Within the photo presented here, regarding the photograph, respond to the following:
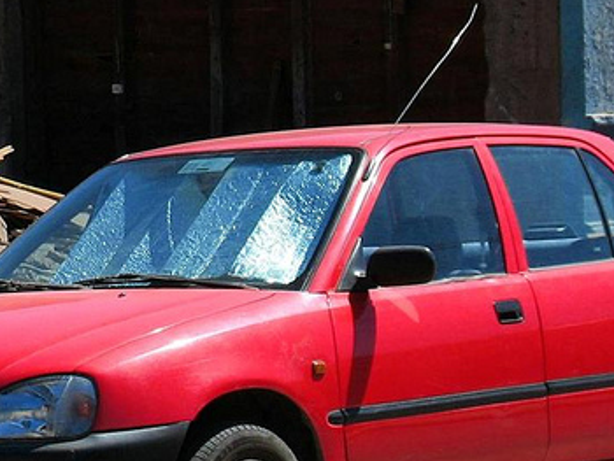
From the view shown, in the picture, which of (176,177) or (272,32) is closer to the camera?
(176,177)

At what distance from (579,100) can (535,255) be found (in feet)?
29.1

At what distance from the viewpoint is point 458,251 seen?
7.62 m

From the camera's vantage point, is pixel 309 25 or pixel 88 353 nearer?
pixel 88 353

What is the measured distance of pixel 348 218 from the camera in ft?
23.8

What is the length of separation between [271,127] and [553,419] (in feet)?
33.9

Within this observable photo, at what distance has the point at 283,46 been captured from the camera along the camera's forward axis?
1784cm

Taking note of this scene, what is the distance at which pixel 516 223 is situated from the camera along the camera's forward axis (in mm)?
7855

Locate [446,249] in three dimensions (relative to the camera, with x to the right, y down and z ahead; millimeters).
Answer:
(505, 70, 7578)

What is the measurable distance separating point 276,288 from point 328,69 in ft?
35.3

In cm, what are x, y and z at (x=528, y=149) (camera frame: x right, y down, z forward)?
(87, -31, 817)

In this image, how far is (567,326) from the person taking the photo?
7755 mm

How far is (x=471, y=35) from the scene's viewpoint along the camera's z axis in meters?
17.2

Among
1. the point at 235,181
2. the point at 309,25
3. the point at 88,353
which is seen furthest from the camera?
the point at 309,25

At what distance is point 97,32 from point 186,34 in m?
0.88

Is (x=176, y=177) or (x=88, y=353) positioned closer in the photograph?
(x=88, y=353)

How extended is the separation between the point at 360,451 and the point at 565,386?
107 centimetres

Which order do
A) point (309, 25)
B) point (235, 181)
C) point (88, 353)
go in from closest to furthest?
point (88, 353), point (235, 181), point (309, 25)

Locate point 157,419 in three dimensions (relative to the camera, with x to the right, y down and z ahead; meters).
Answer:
(-0.46, 0.58, 6.36)

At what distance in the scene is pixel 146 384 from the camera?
6360 mm

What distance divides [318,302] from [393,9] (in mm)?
10577

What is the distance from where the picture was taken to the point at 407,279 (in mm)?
7031

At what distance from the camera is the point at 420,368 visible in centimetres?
719
